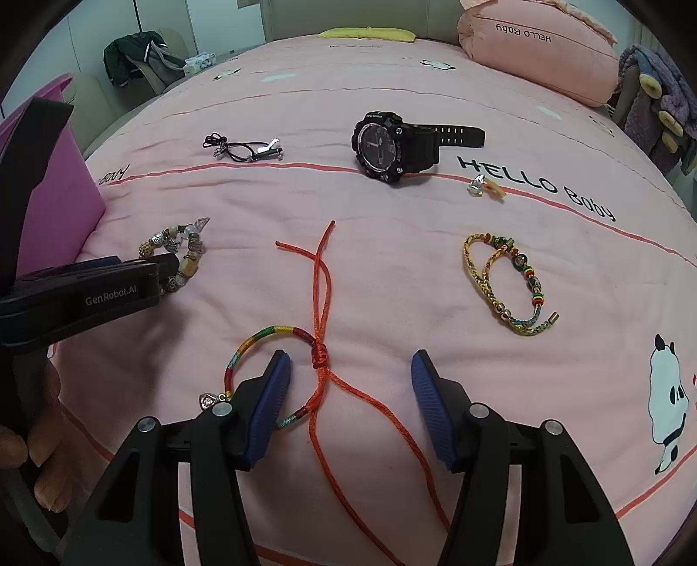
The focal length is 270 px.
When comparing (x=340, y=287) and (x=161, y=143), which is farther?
(x=161, y=143)

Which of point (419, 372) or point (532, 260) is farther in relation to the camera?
point (532, 260)

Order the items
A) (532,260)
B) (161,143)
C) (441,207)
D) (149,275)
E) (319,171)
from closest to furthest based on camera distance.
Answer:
(149,275), (532,260), (441,207), (319,171), (161,143)

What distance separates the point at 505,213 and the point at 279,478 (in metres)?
0.207

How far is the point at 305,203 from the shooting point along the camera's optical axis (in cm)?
16.9

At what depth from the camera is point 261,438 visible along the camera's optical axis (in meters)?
0.072

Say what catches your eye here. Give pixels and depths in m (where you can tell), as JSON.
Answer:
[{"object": "red cord bracelet", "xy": [320, 352]}, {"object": "black cord necklace", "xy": [241, 148]}, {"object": "black watch", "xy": [392, 146], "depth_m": 0.160}, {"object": "yellow braided bracelet", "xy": [505, 278]}, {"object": "pink pillow", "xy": [540, 52]}, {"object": "small ring", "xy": [477, 187]}]

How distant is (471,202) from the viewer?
0.168m

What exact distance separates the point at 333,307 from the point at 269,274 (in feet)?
0.132

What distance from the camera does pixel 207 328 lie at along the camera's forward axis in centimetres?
12.1

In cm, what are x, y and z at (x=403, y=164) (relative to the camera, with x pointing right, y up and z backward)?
(3.6, 9.1, -16.6)

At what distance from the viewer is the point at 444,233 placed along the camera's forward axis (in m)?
0.151

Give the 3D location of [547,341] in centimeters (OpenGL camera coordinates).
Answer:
(10.3, -2.3, -11.1)

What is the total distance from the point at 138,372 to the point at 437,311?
161mm

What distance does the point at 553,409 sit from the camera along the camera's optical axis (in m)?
0.092

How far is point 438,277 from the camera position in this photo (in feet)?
0.437

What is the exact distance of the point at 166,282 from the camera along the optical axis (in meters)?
0.134
